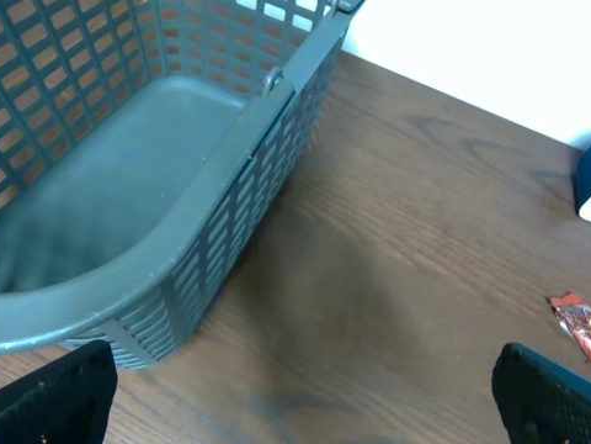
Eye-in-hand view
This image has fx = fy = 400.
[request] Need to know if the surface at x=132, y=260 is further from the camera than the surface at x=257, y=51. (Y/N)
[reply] N.
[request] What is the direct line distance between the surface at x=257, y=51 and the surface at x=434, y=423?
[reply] Straight line: 44.9 cm.
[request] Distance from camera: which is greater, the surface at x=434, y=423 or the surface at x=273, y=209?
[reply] Probably the surface at x=273, y=209.
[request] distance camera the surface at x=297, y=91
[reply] The surface at x=297, y=91 sits about 21.7 cm away.
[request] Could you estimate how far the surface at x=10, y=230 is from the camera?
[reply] 41.1 cm from the camera.
